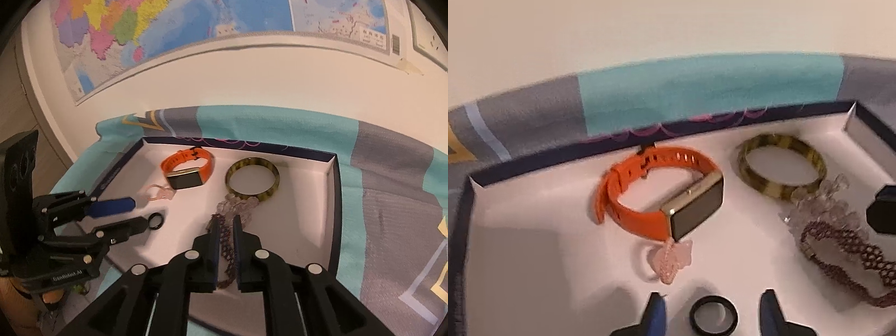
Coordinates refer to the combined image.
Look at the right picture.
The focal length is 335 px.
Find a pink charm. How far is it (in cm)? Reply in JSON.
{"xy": [670, 261], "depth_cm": 16.3}
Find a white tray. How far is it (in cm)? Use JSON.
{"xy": [535, 256], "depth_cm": 16.4}
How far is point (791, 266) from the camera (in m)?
0.17
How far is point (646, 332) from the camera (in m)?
0.09
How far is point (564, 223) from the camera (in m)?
0.18
